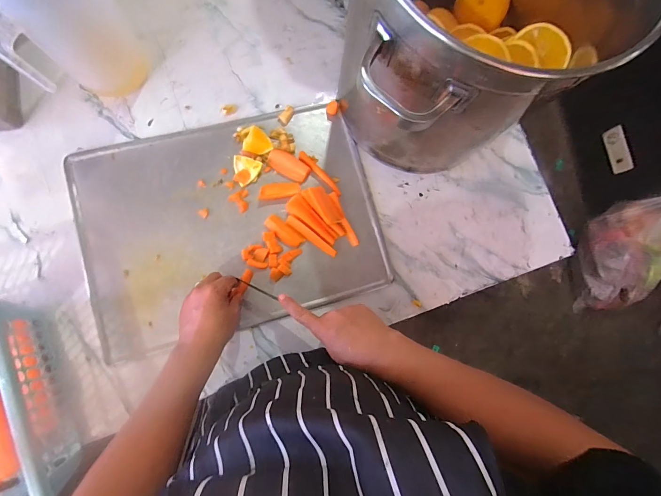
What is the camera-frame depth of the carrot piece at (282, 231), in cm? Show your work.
Edge pixels: (267, 217), (300, 245)
Real size across the line of sight: about 6.8 cm
Size in the image = sqrt((300 - 267)^2 + (245 - 217)^2) = 43 px
Focal length: about 320 px
Depth = focal length * real size / size in the image = 320 * 6.8 / 43 = 50.6 cm
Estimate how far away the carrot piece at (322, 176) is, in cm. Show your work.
Edge pixels: (299, 152), (340, 193)
Real size across the line of sight: about 9.5 cm
Size in the image = sqrt((340 - 299)^2 + (193 - 152)^2) = 58 px
Depth = focal length * real size / size in the image = 320 * 9.5 / 58 = 52.4 cm
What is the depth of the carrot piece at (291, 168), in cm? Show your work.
Edge pixels: (269, 153), (307, 178)
Real size across the line of sight: about 7.5 cm
Size in the image = sqrt((307 - 269)^2 + (178 - 153)^2) = 45 px
Depth = focal length * real size / size in the image = 320 * 7.5 / 45 = 53.3 cm
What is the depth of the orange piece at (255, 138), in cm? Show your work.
Edge pixels: (242, 145), (273, 145)
Real size across the line of sight: about 5.0 cm
Size in the image = 273 - 242 = 31 px
Depth = focal length * real size / size in the image = 320 * 5.0 / 31 = 51.6 cm
